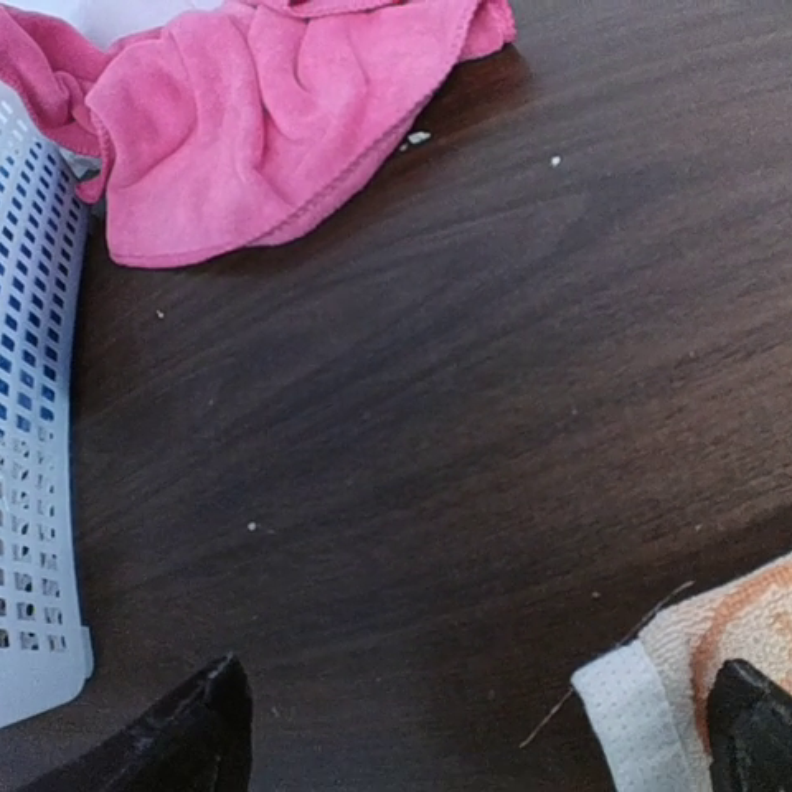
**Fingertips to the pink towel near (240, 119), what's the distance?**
Estimated at 21.8 cm.

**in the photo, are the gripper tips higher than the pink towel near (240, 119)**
No.

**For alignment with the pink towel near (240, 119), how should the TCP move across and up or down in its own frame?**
Shift 9.7 cm left and 11.6 cm up.

